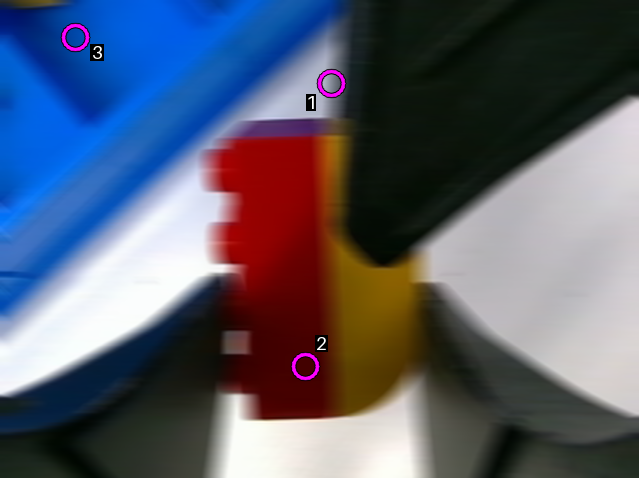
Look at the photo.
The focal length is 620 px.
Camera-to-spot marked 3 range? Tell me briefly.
Estimated at 366 millimeters.

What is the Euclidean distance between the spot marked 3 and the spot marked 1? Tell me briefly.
Just about 153 millimeters.

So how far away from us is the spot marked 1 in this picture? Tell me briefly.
I'd estimate 357 millimeters.

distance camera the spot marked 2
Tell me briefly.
The camera is 134 millimeters from the spot marked 2.

